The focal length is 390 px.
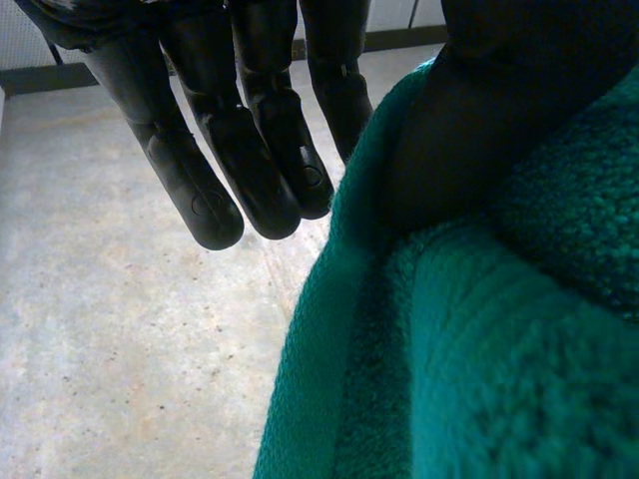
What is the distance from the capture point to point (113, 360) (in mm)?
734

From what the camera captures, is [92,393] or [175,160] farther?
[92,393]

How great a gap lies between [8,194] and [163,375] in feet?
2.155

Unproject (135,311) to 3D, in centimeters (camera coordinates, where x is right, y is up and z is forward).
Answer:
(-37.7, -14.1, 79.6)

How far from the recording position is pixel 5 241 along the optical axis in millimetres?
884

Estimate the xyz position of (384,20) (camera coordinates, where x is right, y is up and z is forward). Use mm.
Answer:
(253, 874, 1527)

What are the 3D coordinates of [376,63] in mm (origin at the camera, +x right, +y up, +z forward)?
(226, 719, 1562)

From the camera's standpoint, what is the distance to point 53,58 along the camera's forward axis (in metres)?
1.207

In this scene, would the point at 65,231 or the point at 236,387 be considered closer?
the point at 236,387

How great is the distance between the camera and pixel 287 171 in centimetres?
15.3

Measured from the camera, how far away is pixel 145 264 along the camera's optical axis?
2.833ft

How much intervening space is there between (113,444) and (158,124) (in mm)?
699

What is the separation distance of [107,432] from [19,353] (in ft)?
0.815

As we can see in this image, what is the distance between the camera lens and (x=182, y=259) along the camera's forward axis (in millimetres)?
877

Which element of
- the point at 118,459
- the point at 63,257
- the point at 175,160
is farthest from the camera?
the point at 63,257

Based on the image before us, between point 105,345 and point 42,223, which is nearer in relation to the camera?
point 105,345

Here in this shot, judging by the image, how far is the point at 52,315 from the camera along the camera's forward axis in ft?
2.565

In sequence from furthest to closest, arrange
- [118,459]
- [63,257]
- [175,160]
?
[63,257]
[118,459]
[175,160]

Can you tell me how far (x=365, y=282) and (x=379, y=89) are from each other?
150.4 centimetres

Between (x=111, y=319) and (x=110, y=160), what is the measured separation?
490 millimetres

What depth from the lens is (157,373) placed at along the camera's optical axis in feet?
2.377

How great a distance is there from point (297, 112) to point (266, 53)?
0.024 meters

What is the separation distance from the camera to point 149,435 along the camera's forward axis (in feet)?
2.175
